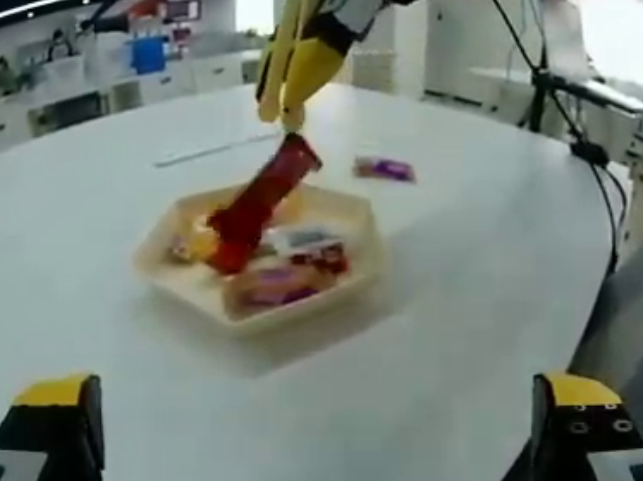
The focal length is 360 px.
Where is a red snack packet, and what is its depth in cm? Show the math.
Location: (257, 193)
Endpoints: (214, 260), (304, 138)
Size in pixels = √((304 - 214)² + (260 - 138)²) = 152 px
True size ≈ 12.1 cm
Depth = focal length × true size / size in pixels = 360 × 12.1 / 152 = 28.7 cm
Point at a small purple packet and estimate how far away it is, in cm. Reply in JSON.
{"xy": [382, 169], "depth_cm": 48.0}
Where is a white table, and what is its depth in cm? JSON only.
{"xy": [11, 286], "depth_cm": 27.2}
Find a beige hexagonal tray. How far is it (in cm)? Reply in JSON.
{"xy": [162, 265], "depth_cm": 29.6}
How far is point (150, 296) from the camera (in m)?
0.277
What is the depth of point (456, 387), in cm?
19.9
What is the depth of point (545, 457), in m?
0.063
